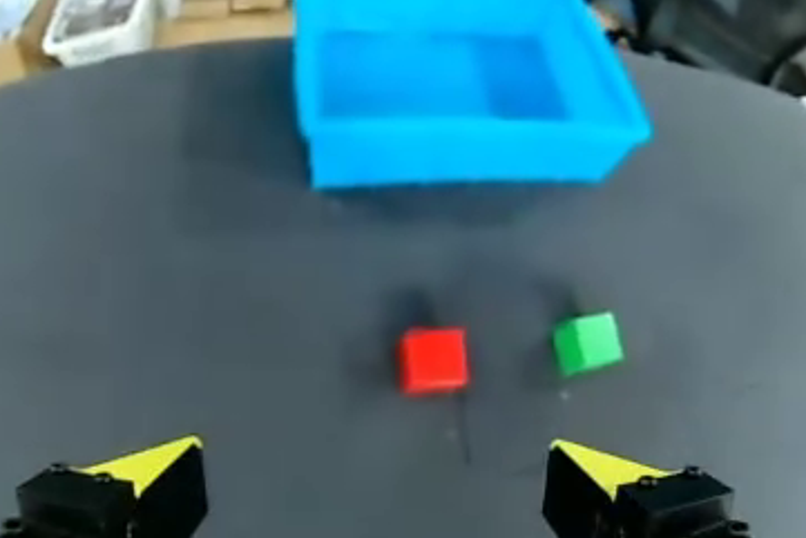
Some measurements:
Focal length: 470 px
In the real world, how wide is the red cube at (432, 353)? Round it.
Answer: About 3 cm
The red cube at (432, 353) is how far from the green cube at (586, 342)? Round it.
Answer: About 10 cm
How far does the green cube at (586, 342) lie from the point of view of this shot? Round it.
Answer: About 26 cm
